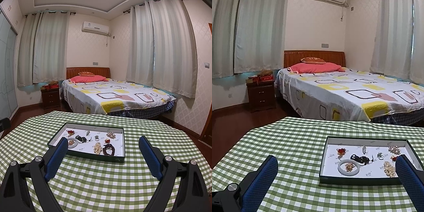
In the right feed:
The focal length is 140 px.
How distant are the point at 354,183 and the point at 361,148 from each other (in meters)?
0.187

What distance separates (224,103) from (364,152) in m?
2.584

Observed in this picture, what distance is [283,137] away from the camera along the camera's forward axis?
1.977 feet

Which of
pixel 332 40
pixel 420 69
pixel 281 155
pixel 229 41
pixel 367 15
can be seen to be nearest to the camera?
pixel 281 155

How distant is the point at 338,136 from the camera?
21.36 inches

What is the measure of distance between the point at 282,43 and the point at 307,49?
58.6 cm

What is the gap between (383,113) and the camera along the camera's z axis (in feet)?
2.738

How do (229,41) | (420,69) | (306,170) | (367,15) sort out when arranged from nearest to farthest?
(306,170) < (420,69) < (229,41) < (367,15)

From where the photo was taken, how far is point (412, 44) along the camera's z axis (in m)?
1.594

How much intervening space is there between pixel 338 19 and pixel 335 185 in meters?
3.258

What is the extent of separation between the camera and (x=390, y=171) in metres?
0.367

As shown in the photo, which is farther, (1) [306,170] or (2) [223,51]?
(2) [223,51]

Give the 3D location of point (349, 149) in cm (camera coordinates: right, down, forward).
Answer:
(11.8, 16.2, 51.1)

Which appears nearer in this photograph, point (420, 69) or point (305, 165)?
point (305, 165)

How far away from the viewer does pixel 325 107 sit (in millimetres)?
1100

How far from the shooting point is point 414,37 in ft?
4.999

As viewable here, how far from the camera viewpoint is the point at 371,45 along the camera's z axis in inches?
93.50

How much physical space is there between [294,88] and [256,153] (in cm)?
126.2

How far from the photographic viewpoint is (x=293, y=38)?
251.7 centimetres

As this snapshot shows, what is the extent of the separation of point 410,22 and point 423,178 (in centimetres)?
227.0

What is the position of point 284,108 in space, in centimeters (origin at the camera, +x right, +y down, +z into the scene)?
(-55.6, 3.2, 236.1)

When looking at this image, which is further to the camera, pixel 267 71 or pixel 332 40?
pixel 332 40

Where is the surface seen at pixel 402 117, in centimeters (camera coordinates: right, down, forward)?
(65.8, 8.0, 97.3)
